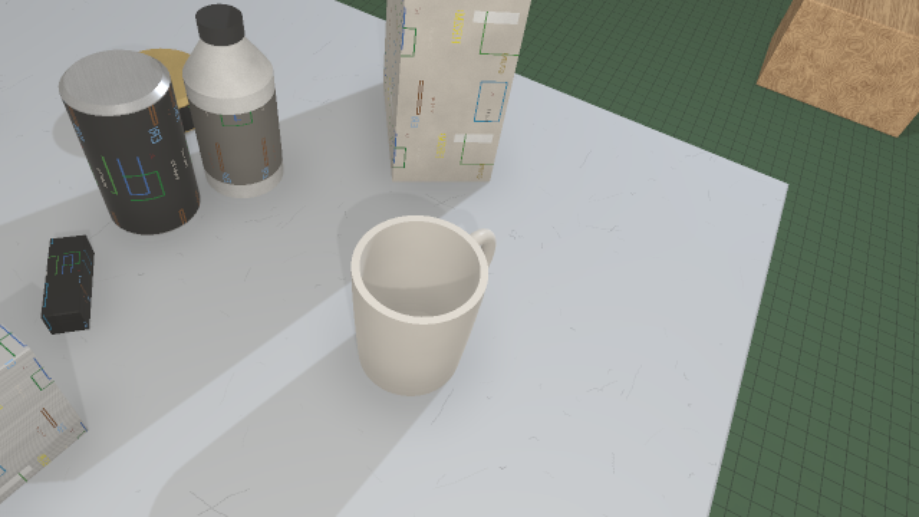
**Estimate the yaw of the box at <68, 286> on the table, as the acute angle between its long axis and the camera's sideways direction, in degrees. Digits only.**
74

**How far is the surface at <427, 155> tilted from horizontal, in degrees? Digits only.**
90

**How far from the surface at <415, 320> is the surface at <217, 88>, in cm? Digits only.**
23

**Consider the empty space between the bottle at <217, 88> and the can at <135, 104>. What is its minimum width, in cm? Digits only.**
1

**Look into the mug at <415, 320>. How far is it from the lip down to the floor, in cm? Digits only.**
9

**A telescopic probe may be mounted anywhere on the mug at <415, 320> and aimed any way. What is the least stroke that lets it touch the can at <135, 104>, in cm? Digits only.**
16

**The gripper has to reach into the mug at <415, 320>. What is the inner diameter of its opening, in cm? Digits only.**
7

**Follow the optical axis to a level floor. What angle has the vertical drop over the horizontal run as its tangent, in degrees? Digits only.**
51

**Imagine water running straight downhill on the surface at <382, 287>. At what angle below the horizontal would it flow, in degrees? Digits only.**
86

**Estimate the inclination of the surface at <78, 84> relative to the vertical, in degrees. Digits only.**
90

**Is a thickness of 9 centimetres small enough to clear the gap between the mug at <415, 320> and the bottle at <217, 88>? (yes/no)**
yes

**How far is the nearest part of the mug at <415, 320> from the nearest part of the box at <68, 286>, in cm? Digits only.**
18

